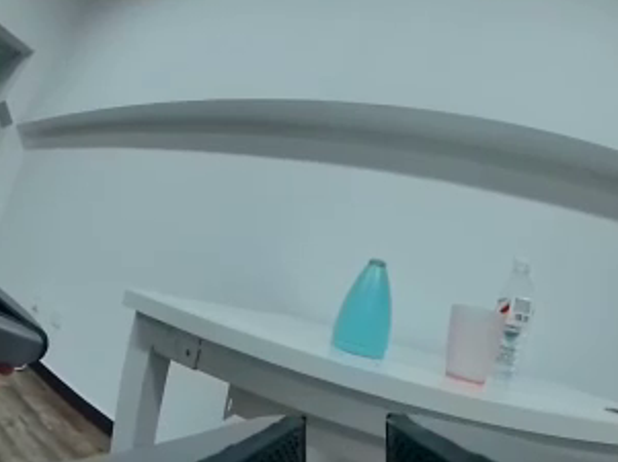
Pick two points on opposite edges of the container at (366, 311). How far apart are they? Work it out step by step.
Real size ≈ 7.0 cm
Opposite edges: (341, 303), (390, 311)
Size in the image = √((390 − 341)² + (311 − 303)²) = 50 px
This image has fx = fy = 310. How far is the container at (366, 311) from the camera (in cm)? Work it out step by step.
Depth = focal length × real size / size in the image = 310 × 7.0 / 50 = 43.4 cm
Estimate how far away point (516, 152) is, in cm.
97.1
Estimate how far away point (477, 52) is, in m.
0.939
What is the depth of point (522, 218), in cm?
93.9
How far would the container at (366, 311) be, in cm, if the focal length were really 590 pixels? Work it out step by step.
Depth = focal length × real size / size in the image = 590 × 7.0 / 50 = 82.6 cm
